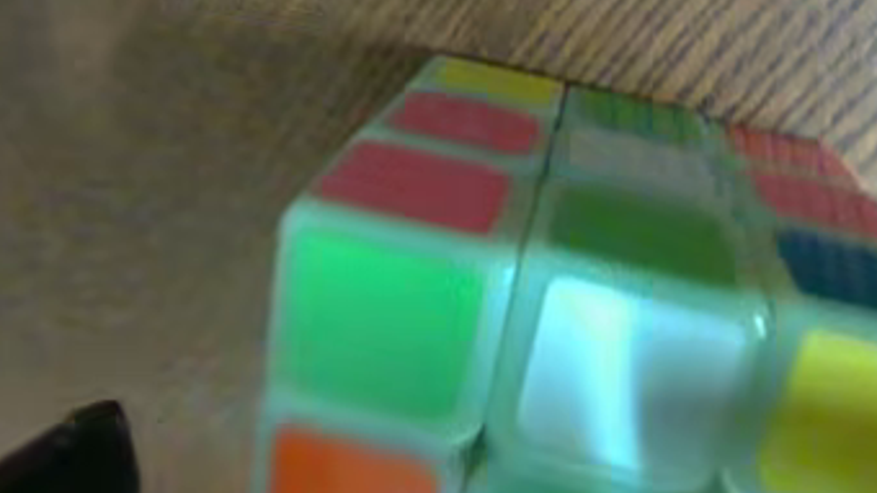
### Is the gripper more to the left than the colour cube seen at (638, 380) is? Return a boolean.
true

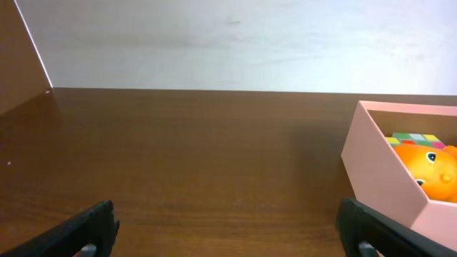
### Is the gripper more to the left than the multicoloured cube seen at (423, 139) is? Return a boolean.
true

